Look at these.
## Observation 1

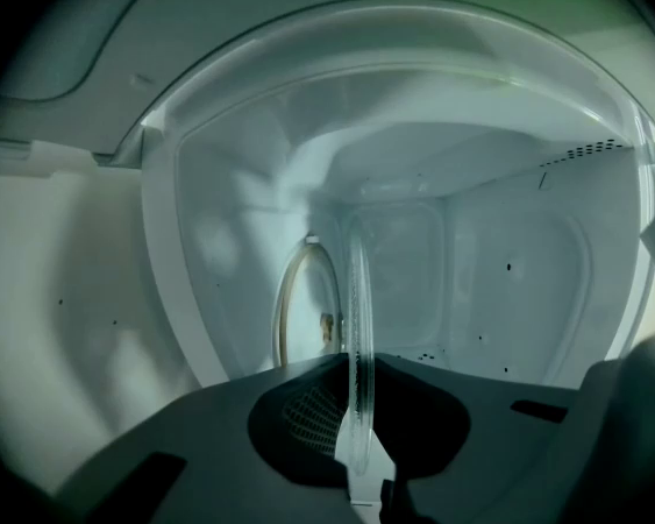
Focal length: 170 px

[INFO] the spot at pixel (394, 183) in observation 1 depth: 198 mm
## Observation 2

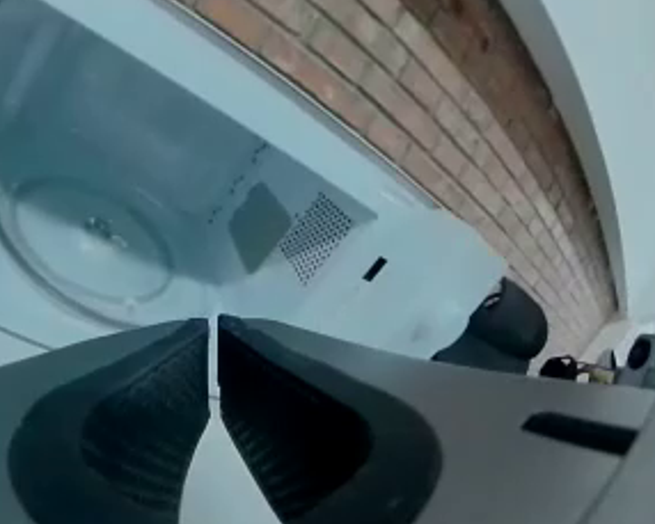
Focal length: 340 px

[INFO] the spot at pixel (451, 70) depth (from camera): 626 mm
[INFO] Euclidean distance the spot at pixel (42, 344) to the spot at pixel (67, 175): 201 mm
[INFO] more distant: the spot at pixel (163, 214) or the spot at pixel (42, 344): The spot at pixel (163, 214)
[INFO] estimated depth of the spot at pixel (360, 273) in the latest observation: 279 mm
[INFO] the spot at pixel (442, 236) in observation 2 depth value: 269 mm
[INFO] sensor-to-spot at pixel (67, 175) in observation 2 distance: 304 mm
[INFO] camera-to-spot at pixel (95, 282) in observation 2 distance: 253 mm
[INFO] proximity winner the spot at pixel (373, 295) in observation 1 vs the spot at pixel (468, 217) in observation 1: The spot at pixel (468, 217) in observation 1
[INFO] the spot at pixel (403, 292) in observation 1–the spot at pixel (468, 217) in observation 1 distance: 158 mm
